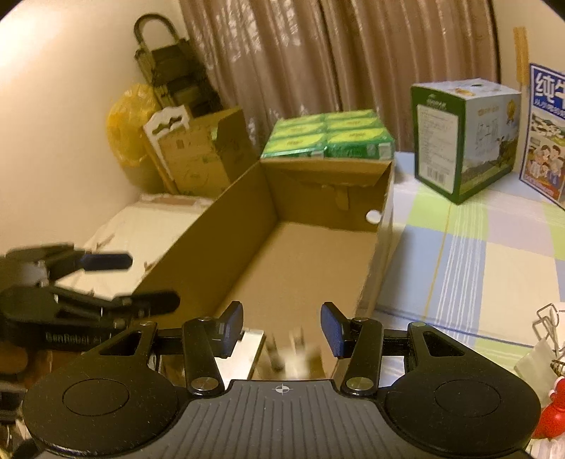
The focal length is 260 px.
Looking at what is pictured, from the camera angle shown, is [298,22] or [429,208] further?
[298,22]

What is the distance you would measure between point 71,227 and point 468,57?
7.596ft

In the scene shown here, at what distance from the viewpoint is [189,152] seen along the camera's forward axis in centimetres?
114.0

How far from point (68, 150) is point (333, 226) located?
1504 millimetres

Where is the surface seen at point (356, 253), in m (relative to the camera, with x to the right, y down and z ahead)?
(0.112, 0.013, 0.385)

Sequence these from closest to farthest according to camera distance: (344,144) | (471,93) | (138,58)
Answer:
1. (471,93)
2. (344,144)
3. (138,58)

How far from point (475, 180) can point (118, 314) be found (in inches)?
21.79

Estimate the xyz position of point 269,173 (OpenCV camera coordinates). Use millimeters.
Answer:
(-20, -115, 417)

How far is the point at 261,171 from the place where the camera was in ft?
1.363

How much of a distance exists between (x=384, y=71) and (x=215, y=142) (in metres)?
0.940

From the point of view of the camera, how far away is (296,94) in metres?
1.417

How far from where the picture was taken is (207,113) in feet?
5.525

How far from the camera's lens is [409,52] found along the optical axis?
0.928 meters

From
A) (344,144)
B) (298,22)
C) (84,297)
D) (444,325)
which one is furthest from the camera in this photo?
(298,22)

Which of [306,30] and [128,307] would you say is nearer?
[128,307]

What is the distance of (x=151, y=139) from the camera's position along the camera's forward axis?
3.913 feet

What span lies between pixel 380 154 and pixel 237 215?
29.3 centimetres

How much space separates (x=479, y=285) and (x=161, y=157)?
1.410m

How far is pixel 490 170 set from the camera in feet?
1.295

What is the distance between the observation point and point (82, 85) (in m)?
0.980

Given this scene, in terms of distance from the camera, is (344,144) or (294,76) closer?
(344,144)

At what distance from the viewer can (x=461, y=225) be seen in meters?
0.371

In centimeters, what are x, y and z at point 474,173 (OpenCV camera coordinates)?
(35.5, -13.0, 38.0)
